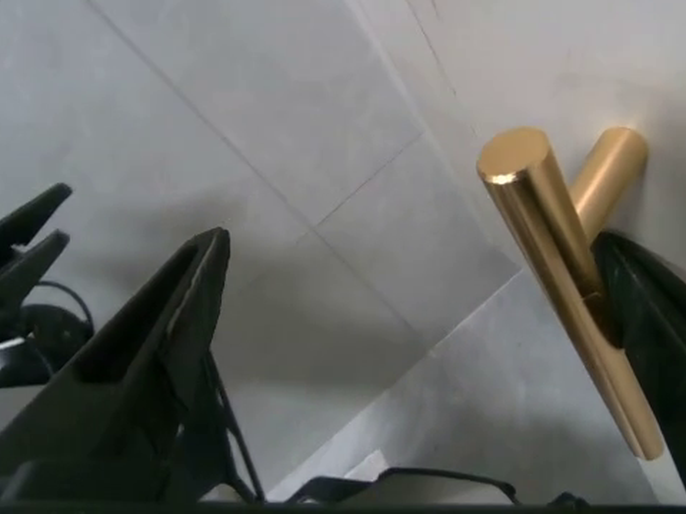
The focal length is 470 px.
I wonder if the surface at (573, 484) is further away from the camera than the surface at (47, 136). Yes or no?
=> yes
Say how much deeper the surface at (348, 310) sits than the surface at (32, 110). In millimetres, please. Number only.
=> 250
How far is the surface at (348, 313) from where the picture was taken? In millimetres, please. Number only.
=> 747
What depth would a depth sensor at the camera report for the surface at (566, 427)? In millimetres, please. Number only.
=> 695
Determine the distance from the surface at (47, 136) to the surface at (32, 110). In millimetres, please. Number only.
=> 27
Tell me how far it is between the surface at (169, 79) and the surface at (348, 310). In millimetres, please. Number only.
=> 411
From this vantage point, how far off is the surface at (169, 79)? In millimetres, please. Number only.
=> 501
